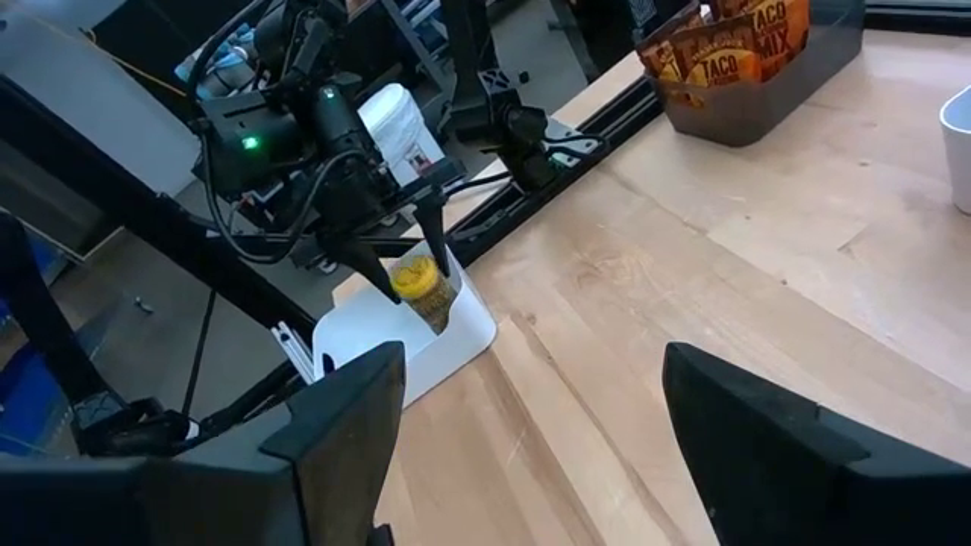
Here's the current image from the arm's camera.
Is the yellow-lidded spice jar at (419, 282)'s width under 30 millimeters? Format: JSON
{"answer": false}
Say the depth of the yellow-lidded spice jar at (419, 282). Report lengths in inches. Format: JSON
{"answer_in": 18}
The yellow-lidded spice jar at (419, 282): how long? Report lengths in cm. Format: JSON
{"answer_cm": 7}
